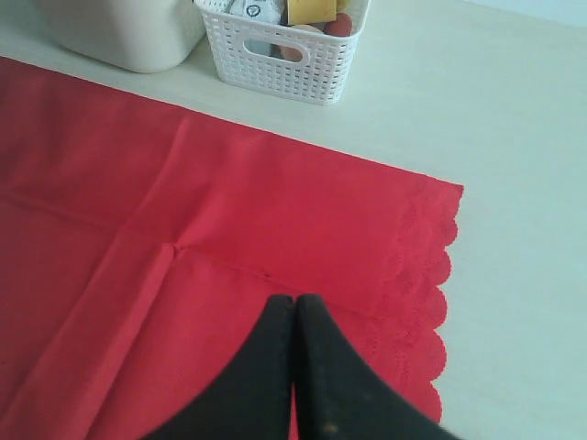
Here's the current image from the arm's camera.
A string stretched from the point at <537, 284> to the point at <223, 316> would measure 25 centimetres.
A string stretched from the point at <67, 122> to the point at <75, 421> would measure 26 centimetres.
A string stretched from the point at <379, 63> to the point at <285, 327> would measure 43 centimetres.
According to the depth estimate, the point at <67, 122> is 42 centimetres from the camera.
